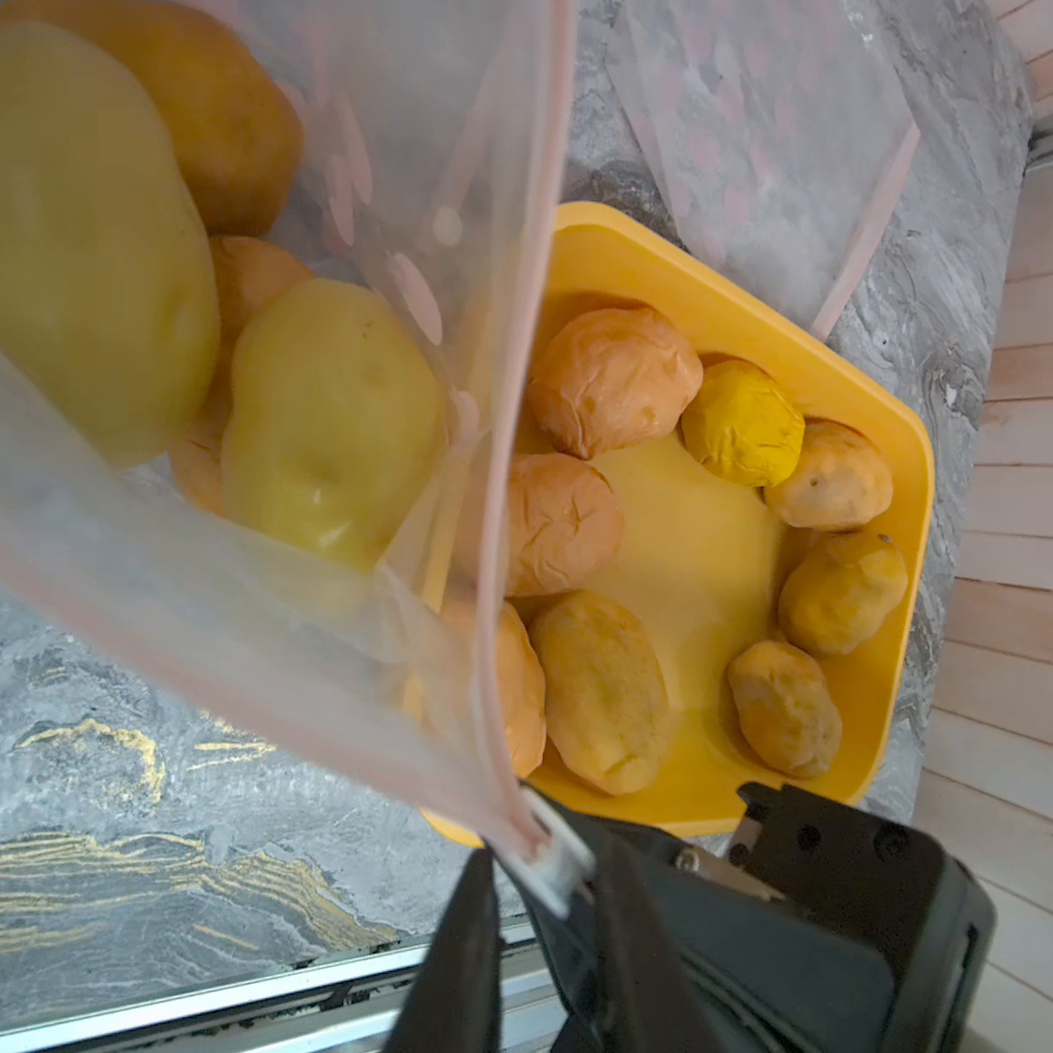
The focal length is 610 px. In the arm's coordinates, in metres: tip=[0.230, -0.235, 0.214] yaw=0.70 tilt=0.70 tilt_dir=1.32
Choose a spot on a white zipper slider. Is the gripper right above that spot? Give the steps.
White zipper slider: pixel (556, 850)
Going straight down, the gripper lands at: (535, 853)
Offset right in the picture ≈ 0.004 m
Offset up in the picture ≈ -0.001 m
Picture right, in the arm's axes = (cos(yaw), sin(yaw)) = (cos(0.70), sin(0.70)) = (0.765, 0.644)
Picture up, in the arm's axes = (-sin(yaw), cos(yaw)) = (-0.644, 0.765)
Move = offset right × picture right + offset up × picture up = 0.004 × (0.765, 0.644) + (-0.001) × (-0.644, 0.765) = (0.004, 0.002) m
New position = tip + move = (0.230, -0.235) + (0.004, 0.002) = (0.234, -0.233) m
Distance to move = √(0.004² + 0.002²) = 0.004 m
Lined up (within 0.02 m)? 0.004 < 0.02, so yes
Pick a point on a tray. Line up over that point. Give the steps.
Tray: pixel (910, 546)
Going straight down, the gripper lands at: (535, 853)
Offset right in the picture ≈ 0.376 m
Offset up in the picture ≈ 0.005 m
Picture right, in the arm's axes = (cos(yaw), sin(yaw)) = (cos(0.70), sin(0.70)) = (0.765, 0.644)
Picture up, in the arm's axes = (-sin(yaw), cos(yaw)) = (-0.644, 0.765)
Move = offset right × picture right + offset up × picture up = 0.376 × (0.765, 0.644) + 0.005 × (-0.644, 0.765) = (0.284, 0.246) m
New position = tip + move = (0.230, -0.235) + (0.284, 0.246) = (0.514, 0.011) m
Distance to move = √(0.284² + 0.246²) = 0.376 m
Lined up before the move (within 0.02 m)? 0.376 ≥ 0.02, so no
